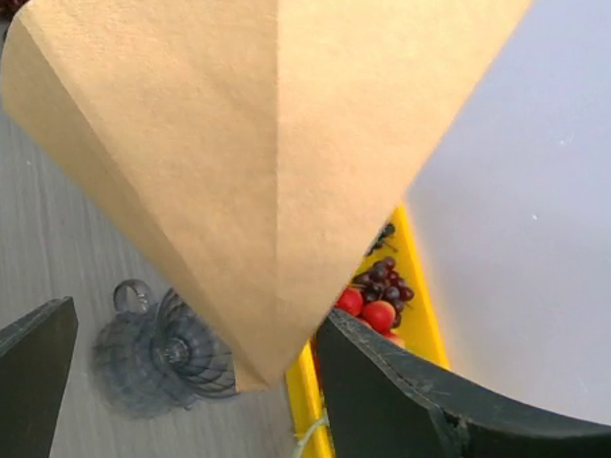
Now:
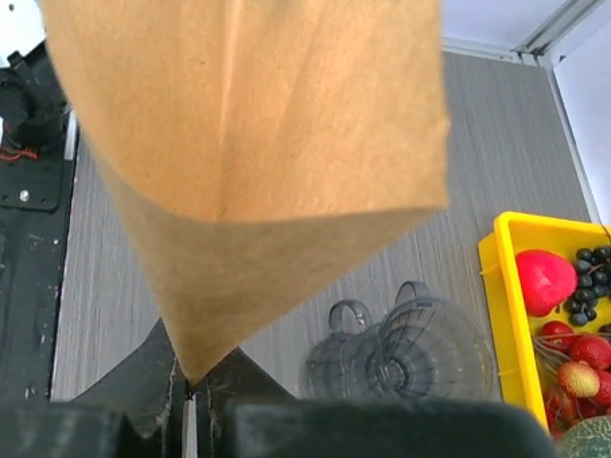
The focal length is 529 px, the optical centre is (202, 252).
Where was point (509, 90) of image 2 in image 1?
hidden
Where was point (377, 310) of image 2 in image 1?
[163, 284]
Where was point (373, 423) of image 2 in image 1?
on the gripper
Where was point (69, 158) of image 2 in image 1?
out of view
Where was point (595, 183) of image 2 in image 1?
hidden
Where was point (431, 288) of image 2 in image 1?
hidden
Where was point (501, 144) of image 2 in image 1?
hidden
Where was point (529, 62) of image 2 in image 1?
hidden
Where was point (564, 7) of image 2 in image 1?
out of view
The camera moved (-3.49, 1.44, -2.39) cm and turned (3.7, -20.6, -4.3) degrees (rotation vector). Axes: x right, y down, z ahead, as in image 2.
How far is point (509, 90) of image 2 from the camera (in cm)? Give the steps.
Match in image 1: hidden, so can't triangulate
Depth by eye ≈ 79.4 cm
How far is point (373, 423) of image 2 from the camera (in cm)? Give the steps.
Match in image 1: it moves with the camera, so can't triangulate
Depth by eye ≈ 3.4 cm
